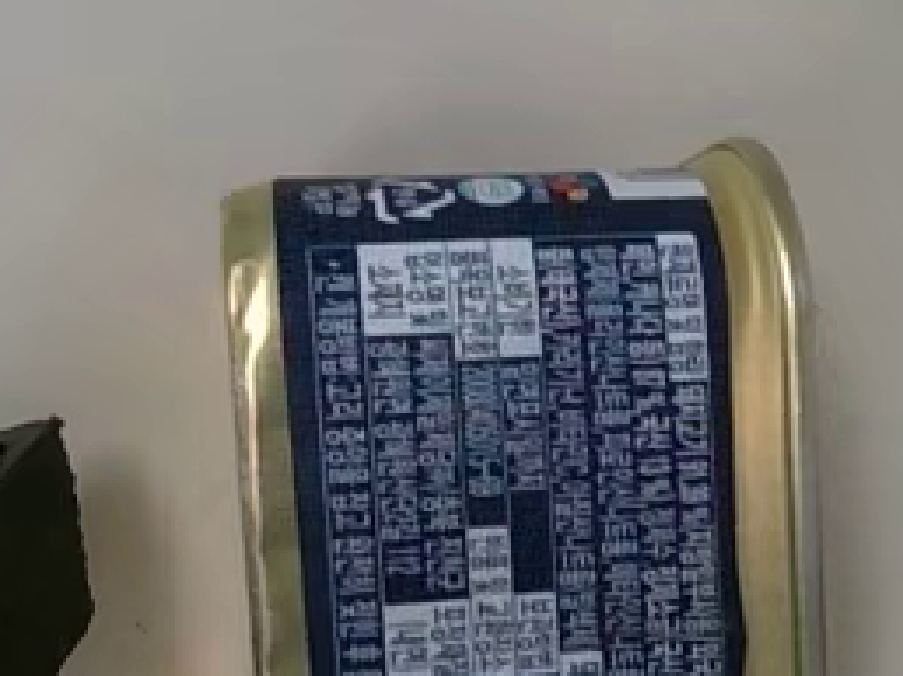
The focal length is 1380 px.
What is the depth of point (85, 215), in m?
0.16
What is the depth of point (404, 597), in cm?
11.9
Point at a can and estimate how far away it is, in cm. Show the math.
Location: (523, 390)
Opposite edges: (253, 674), (822, 629)
Apparent span = sqrt((822 - 253)^2 + (674 - 629)^2) = 571 px
Actual span ≈ 5.2 cm
Distance = focal length * actual span / apparent span = 1380 * 5.2 / 571 = 12.6 cm
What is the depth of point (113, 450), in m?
0.17
